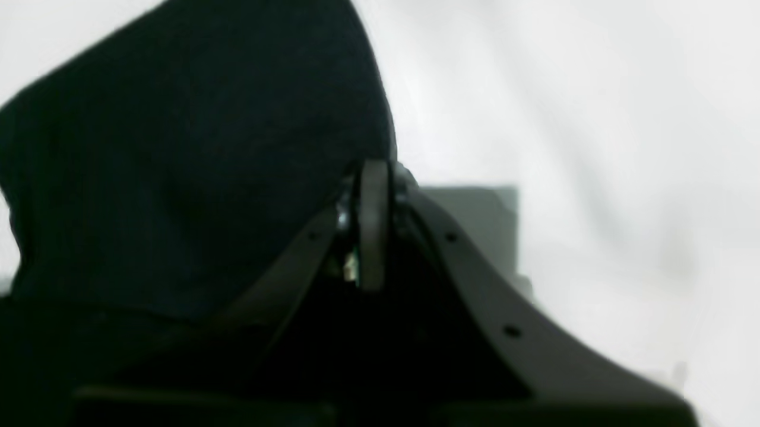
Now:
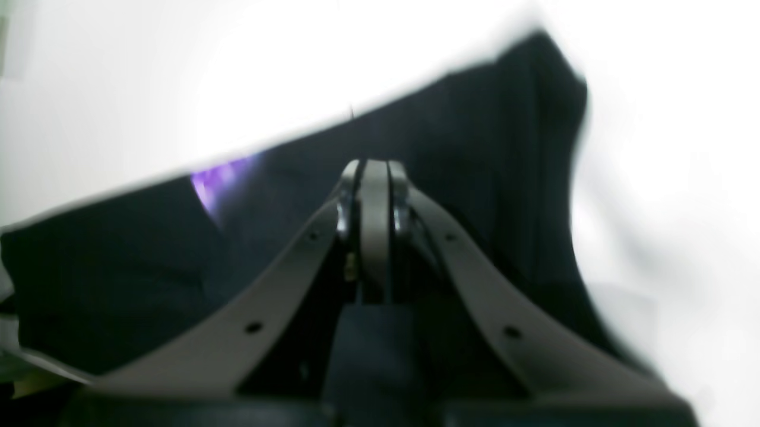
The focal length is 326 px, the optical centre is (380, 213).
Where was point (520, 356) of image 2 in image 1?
on the gripper
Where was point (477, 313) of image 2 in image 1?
on the gripper
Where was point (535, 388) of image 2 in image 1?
on the gripper
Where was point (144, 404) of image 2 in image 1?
on the gripper
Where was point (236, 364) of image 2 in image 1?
on the gripper
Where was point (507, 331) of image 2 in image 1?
on the gripper
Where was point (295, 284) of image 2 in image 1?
on the gripper
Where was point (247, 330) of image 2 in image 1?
on the gripper
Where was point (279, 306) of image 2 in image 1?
on the gripper
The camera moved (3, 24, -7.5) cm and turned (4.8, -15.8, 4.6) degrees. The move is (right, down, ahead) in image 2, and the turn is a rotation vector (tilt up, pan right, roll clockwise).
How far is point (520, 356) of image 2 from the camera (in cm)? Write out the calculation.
Match in image 1: it moves with the camera, so can't triangulate
Depth: about 5.2 cm
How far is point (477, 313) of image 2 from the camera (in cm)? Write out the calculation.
Match in image 1: it moves with the camera, so can't triangulate
Depth: about 6.1 cm
